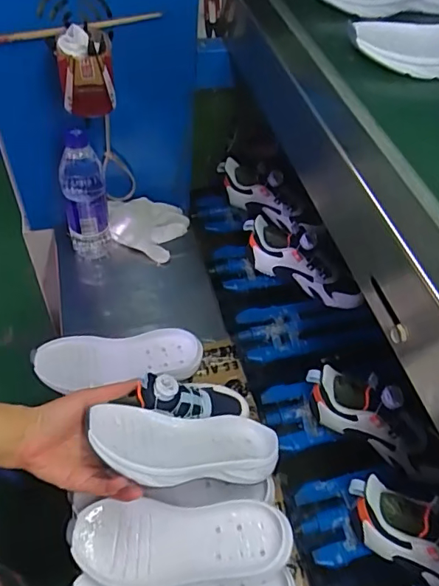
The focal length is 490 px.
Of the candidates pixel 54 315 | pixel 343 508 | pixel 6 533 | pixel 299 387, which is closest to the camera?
pixel 343 508

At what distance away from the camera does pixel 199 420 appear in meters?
0.58

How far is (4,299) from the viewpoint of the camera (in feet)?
6.92

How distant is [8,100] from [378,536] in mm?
728

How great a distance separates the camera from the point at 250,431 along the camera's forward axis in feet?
1.94

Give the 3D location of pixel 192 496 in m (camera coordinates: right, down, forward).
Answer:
(-0.030, 0.234, 0.580)

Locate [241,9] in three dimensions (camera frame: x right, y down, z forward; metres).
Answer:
(0.031, -0.397, 0.657)

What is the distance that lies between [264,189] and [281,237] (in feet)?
0.35

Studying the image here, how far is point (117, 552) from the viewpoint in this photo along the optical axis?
0.53 metres

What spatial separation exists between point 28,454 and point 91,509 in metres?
0.10

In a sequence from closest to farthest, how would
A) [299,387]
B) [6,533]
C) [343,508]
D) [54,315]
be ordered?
[343,508]
[299,387]
[54,315]
[6,533]

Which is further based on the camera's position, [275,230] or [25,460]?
[275,230]

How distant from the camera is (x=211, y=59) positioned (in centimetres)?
66.3

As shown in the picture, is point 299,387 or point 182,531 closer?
point 182,531

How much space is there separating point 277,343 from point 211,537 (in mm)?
319

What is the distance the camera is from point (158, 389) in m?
0.57

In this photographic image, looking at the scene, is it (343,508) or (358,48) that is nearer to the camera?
(358,48)

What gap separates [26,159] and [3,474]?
777 millimetres

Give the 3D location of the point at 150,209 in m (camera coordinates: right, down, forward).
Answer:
(-0.116, -0.141, 0.814)

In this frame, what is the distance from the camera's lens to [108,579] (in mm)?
510

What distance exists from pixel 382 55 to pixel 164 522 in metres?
0.56

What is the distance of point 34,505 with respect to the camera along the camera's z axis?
1180 mm

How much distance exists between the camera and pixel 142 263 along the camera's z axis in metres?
0.80
